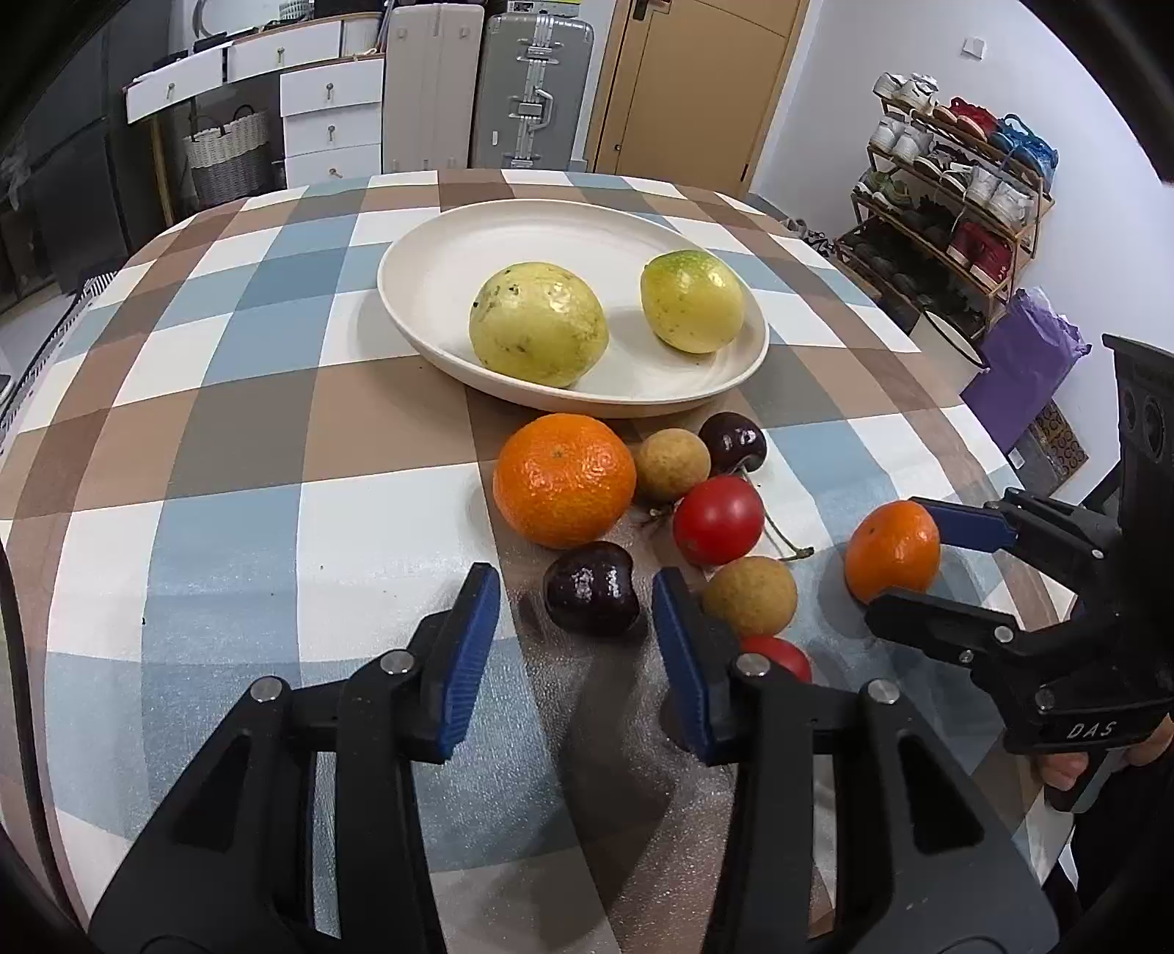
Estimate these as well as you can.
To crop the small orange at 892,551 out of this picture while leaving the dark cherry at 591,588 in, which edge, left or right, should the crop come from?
Right
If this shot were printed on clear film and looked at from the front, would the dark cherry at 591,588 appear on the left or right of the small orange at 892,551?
Left
